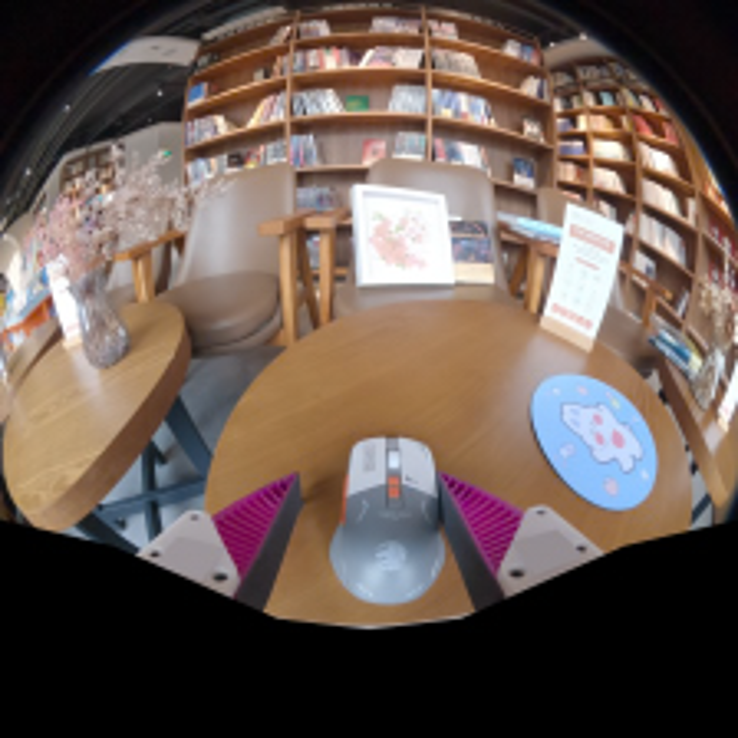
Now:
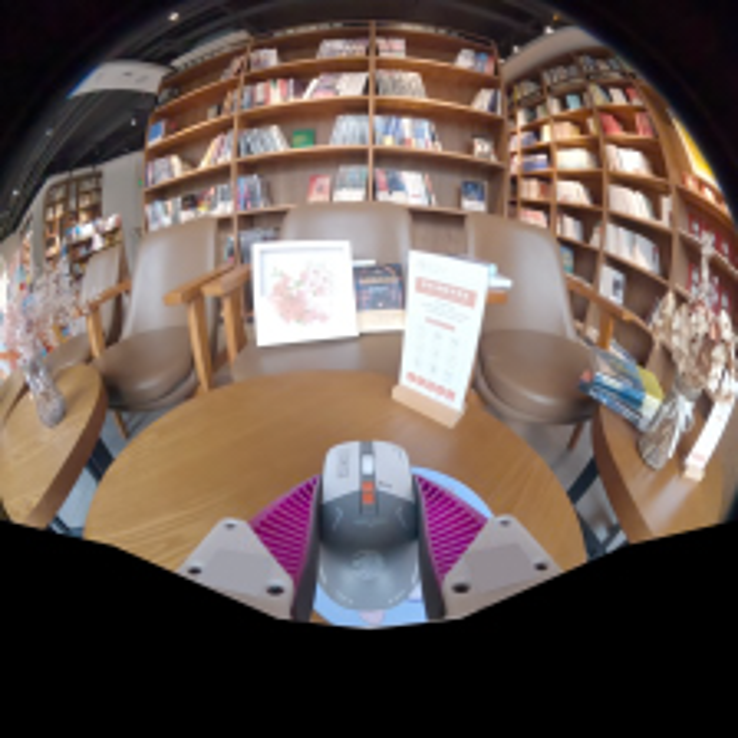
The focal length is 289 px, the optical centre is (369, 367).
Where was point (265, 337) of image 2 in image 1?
[367, 277]
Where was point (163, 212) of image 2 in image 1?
[206, 169]
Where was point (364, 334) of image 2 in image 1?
[458, 283]
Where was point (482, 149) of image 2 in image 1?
[532, 130]
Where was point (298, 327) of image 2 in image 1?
[398, 270]
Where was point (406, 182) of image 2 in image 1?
[463, 153]
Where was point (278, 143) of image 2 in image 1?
[333, 106]
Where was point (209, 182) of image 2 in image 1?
[257, 141]
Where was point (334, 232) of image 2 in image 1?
[424, 186]
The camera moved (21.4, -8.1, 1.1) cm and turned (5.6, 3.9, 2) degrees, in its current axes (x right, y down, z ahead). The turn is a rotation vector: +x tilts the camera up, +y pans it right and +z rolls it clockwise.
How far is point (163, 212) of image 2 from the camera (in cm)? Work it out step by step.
Match in image 1: (206, 169)
Lens distortion: too large to triangulate
Depth ≈ 144.8 cm
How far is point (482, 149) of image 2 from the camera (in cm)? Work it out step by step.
Match in image 1: (532, 130)
Lens distortion: too large to triangulate
Depth ≈ 133.0 cm
